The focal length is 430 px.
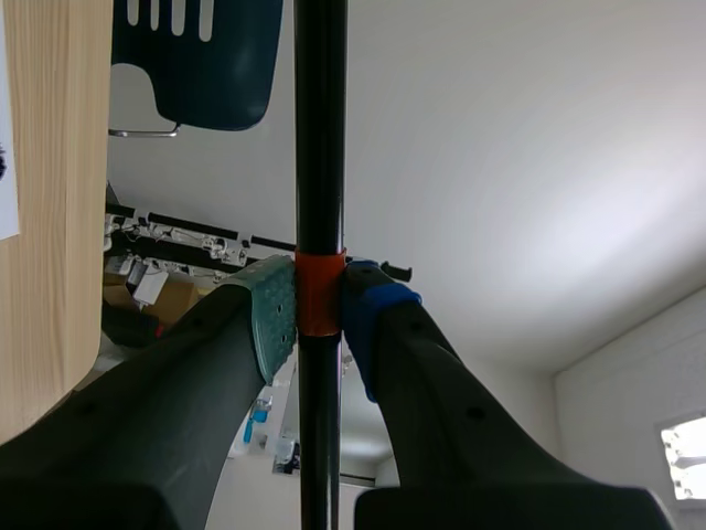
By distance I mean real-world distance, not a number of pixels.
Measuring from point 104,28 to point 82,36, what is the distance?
0.042 metres

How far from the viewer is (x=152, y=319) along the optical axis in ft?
7.128

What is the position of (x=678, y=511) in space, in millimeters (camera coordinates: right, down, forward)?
(1214, 950, 1622)

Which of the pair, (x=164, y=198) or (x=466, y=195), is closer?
(x=466, y=195)

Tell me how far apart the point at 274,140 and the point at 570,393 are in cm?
215.9

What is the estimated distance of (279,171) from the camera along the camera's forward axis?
4.905ft

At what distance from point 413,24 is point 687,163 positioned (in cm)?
89.9

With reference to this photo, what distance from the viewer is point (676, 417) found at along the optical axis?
171.1 cm

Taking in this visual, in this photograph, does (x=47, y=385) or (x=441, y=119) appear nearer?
(x=47, y=385)

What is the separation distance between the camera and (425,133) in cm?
127.6

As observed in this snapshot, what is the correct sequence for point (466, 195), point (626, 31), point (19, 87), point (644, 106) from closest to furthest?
point (19, 87)
point (626, 31)
point (644, 106)
point (466, 195)

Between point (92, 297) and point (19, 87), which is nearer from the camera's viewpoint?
point (19, 87)

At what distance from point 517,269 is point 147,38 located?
1.511 metres

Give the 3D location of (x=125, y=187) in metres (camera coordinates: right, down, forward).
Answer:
(-0.919, -0.294, 1.677)

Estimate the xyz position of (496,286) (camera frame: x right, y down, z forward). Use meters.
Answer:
(0.606, 0.108, 1.912)

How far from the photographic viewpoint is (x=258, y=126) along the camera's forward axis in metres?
1.332

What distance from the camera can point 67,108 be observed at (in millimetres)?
418

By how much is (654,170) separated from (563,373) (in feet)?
5.375

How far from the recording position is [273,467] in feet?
7.608

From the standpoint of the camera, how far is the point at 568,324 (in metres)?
2.103

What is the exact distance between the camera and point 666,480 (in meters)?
1.706

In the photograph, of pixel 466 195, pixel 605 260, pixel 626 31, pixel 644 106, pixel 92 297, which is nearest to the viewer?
pixel 92 297

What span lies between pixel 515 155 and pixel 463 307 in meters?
0.971
